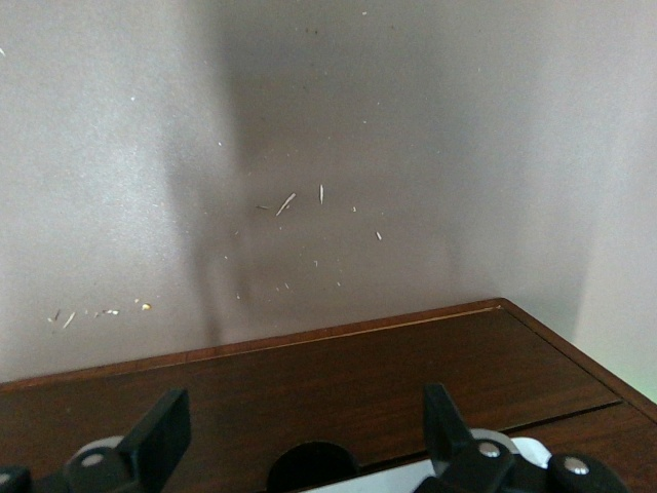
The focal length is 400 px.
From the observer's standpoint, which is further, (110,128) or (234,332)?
(234,332)

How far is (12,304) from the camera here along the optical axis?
0.219 metres

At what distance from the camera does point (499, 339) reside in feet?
0.836

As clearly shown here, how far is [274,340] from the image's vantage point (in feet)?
0.867

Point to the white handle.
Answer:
(395, 481)

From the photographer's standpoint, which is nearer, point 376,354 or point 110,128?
point 110,128

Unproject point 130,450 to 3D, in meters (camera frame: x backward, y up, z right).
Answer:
(-0.114, -0.058, -0.058)

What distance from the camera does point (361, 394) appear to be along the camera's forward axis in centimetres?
21.2

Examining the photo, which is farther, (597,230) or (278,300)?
(597,230)

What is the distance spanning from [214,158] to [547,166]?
0.223 metres

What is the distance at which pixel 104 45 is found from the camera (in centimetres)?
19.0

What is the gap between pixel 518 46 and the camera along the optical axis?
242mm

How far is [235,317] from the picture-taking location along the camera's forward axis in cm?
25.6

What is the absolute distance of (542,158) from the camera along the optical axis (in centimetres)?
27.2

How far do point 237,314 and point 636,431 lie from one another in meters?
0.218

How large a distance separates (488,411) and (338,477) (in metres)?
0.083

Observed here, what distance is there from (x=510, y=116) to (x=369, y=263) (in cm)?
13.2

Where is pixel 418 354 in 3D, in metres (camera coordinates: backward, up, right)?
(-0.243, -0.064, 0.053)
